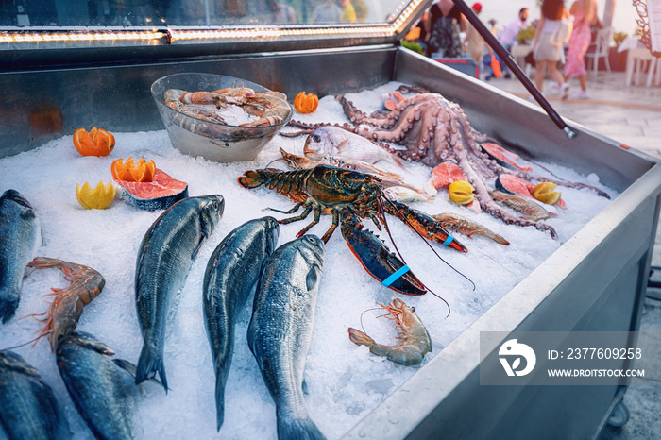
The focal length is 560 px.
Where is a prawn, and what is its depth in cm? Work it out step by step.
Position in the image: (67, 297)
Opposite edges: (51, 348), (78, 264)
Apparent span = √((78 - 51)² + (348 - 264)²) = 88 px
True span ≈ 11.5 cm
Depth = focal length · true span / apparent span = 560 · 11.5 / 88 = 73.2 cm
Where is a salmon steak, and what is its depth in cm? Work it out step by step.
Position in the image: (153, 192)
Opposite edges: (119, 194), (187, 190)
Apparent span = √((187 - 119)² + (194 - 190)²) = 68 px
True span ≈ 11.7 cm
Depth = focal length · true span / apparent span = 560 · 11.7 / 68 = 96.4 cm
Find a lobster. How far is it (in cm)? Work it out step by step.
Position in the image: (349, 212)
Opposite edges: (247, 171), (466, 250)
Apparent span = √((466 - 247)² + (250 - 171)²) = 233 px
True span ≈ 40.5 cm
Depth = focal length · true span / apparent span = 560 · 40.5 / 233 = 97.3 cm
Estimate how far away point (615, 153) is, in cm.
137.6
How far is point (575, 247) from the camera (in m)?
0.884
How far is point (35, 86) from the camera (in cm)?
103.1
